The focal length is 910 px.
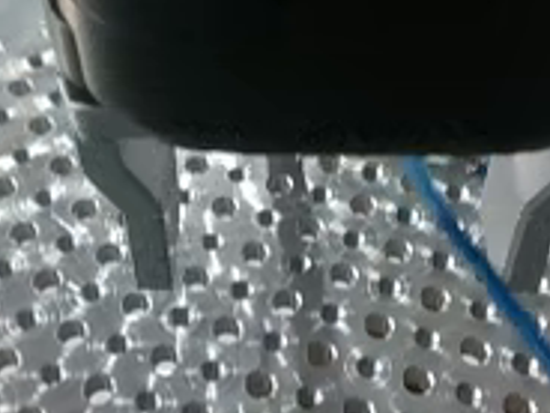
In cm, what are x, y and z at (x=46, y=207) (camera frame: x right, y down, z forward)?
(-7.3, 0.0, 29.0)

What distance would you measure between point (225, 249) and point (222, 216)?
1.5 cm

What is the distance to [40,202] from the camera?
0.29m

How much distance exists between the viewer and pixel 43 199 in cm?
29.3

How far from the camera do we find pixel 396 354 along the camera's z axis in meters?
0.26

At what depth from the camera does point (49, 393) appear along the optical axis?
0.25 meters

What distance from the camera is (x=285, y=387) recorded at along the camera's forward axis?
0.835 ft

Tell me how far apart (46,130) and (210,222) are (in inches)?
2.74

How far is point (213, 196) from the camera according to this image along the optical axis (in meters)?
0.29

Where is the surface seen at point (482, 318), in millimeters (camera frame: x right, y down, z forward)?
(62, 33, 270)

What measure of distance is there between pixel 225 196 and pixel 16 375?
0.284ft

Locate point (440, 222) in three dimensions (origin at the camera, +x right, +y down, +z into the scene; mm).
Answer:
(53, 5, 291)

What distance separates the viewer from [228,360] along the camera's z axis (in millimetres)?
259

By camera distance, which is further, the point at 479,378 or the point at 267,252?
the point at 267,252

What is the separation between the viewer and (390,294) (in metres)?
0.28

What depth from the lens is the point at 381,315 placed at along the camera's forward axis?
0.886 feet

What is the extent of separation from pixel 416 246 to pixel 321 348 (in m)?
0.05

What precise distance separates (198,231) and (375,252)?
0.06 metres

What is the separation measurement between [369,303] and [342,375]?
0.084 ft
